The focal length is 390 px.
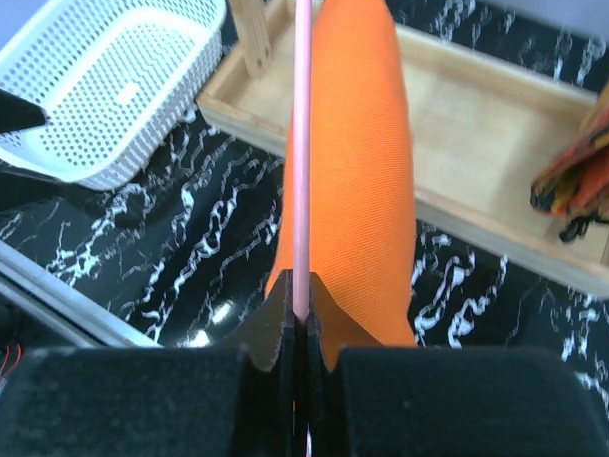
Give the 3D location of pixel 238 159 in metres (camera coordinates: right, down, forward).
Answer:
(-0.093, -0.097, 0.552)

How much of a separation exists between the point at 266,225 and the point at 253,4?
0.915 feet

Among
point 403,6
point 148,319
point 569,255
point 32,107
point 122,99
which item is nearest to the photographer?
point 148,319

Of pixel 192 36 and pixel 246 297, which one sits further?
pixel 192 36

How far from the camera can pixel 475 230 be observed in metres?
0.47

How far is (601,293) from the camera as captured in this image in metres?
0.45

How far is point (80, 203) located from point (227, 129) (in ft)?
0.75

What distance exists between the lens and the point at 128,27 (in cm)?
63.7

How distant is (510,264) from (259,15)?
0.45 meters

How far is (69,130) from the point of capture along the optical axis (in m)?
0.57

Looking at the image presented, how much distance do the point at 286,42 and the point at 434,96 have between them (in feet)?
0.80

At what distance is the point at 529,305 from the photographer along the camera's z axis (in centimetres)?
46.8

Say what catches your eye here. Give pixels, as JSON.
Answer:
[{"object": "hanger", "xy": [301, 136]}]

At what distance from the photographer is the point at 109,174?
0.49 m

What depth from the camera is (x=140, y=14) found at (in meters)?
0.64

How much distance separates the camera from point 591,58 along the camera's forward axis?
0.59 metres

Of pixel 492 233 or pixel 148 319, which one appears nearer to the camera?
pixel 148 319

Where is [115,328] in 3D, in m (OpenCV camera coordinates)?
(-0.044, 0.023, 0.090)
